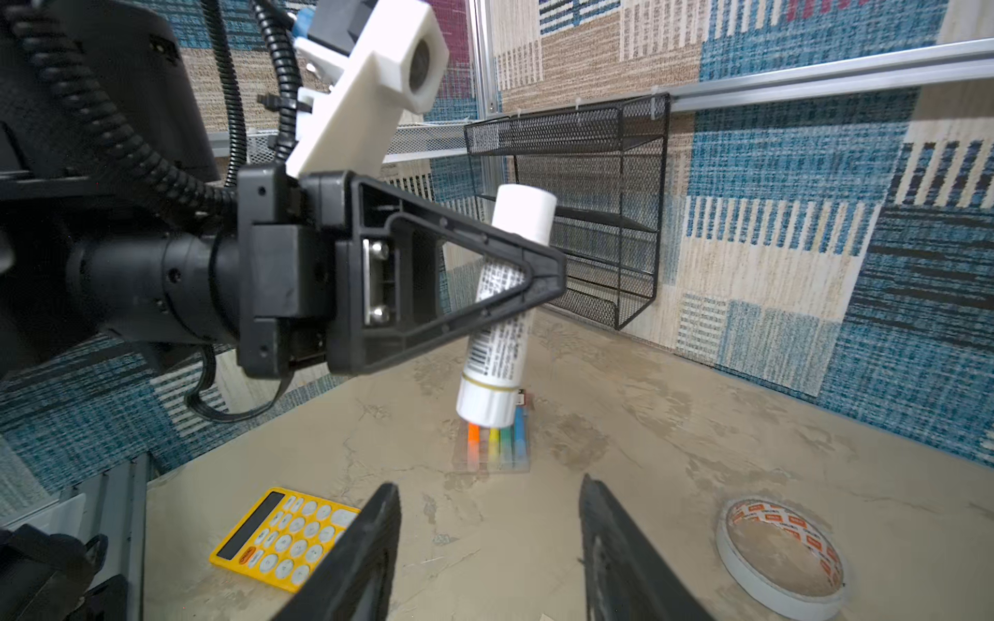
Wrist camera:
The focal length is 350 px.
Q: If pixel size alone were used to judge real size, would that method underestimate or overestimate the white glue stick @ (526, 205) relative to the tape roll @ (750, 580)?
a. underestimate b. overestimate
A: b
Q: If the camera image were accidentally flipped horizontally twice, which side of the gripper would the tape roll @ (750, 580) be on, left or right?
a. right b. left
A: a
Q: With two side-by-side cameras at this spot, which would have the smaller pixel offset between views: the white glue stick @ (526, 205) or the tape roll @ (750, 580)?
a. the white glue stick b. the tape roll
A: b
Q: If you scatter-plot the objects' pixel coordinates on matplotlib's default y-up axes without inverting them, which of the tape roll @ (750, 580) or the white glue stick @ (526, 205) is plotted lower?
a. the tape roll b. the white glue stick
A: b
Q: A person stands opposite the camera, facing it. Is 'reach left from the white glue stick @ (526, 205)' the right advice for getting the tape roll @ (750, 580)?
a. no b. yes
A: b
